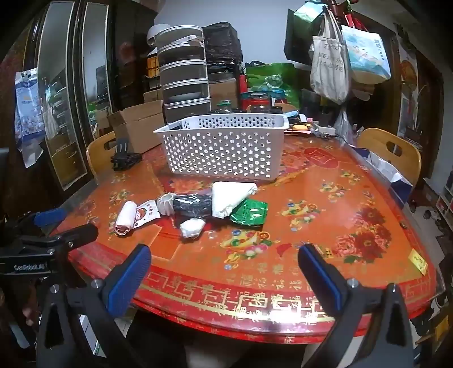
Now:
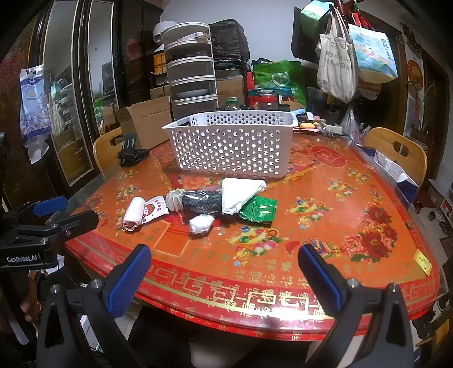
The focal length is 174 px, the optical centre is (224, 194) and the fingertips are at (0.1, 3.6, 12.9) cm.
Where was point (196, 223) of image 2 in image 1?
[187, 227]
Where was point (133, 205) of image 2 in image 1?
[125, 209]
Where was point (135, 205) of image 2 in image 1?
[127, 210]
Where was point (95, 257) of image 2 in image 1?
[88, 262]
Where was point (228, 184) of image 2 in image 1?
[219, 188]
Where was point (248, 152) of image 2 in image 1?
[239, 155]
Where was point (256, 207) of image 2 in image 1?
[246, 210]
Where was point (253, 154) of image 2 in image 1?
[244, 157]
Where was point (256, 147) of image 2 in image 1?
[247, 150]
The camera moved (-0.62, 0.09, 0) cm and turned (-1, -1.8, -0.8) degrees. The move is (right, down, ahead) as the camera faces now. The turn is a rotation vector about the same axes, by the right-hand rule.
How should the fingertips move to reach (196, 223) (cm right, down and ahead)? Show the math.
Same point in image 1: (187, 227)
Lens distortion: small
Without the rotation = (187, 227) rotated by (1, 1.8, 0.8) degrees = (192, 223)
Shift in x = 192 − 196 = -4 px, too small to triangulate
Depth ≈ 24.6 cm
Right of the camera = (x − centre x) × depth ÷ focal length = (196 − 224) × 24.6 ÷ 174 = -4.0 cm
Down from the camera = (y − centre y) × depth ÷ focal length = (223 − 194) × 24.6 ÷ 174 = 4.1 cm
Offset = (right, down, depth) − fingertips = (-4.0, 4.1, 24.6) − (0.1, 3.6, 12.9) = (-4.1, 0.5, 11.7) cm
Would the fingertips close on that exact spot? no
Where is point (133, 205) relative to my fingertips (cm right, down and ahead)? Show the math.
Same point in image 1: (125, 209)
Lens distortion: too large to triangulate
Depth ≈ 29.3 cm
Right of the camera ≈ -17.0 cm
Down from the camera ≈ 2.0 cm
Offset = (right, down, depth) − fingertips = (-17.0, 2.0, 29.3) − (0.1, 3.6, 12.9) = (-17.1, -1.6, 16.4) cm
Would the fingertips close on that exact spot? no
